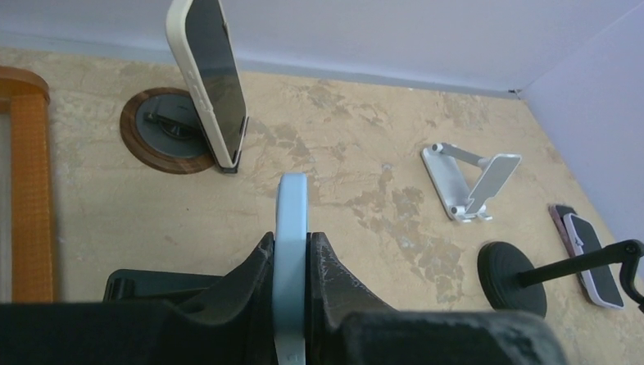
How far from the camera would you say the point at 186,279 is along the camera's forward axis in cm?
24.1

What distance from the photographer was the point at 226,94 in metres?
0.285

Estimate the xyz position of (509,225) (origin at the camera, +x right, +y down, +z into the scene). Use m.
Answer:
(0.284, 0.066, 0.536)

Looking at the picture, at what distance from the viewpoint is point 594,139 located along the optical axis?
2.514ft

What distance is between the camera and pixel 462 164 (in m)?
0.551

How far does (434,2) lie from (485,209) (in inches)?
11.34

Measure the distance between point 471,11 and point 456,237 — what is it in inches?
12.88

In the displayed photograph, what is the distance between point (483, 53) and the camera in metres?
0.641

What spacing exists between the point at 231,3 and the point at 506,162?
0.365 m

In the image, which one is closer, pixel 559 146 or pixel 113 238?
pixel 113 238

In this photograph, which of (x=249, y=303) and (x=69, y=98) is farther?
(x=69, y=98)

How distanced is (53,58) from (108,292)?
214 millimetres

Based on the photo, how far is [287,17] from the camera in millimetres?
402

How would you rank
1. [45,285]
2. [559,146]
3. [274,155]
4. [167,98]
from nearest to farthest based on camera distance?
[45,285]
[167,98]
[274,155]
[559,146]

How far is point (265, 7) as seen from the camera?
378mm

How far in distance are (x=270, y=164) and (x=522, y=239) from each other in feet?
1.351

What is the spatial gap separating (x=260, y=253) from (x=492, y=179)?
40.2cm

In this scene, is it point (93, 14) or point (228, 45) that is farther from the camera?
point (93, 14)

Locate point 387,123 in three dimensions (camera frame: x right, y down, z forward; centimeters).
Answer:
(9.2, -8.4, 50.1)

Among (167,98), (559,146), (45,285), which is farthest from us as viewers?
(559,146)

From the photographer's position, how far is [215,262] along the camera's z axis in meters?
0.287

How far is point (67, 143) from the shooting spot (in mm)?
272

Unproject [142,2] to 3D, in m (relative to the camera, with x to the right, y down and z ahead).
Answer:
(-0.170, -0.170, 0.326)
